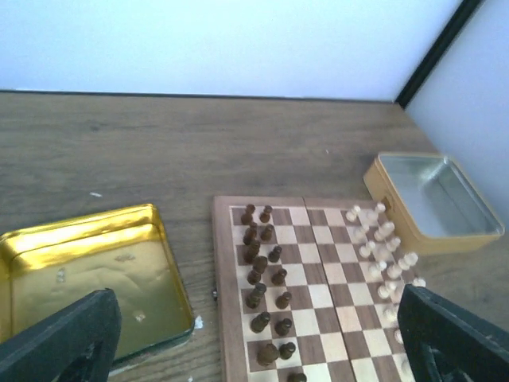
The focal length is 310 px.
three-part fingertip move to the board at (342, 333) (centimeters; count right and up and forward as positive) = [+10.2, -24.1, +19.9]
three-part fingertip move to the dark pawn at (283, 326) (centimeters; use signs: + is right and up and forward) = [+2.8, -20.8, +18.0]
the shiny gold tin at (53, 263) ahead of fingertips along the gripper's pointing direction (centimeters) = 23.2
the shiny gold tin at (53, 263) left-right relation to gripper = left
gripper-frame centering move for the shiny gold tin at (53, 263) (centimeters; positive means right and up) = [-24.8, -16.2]
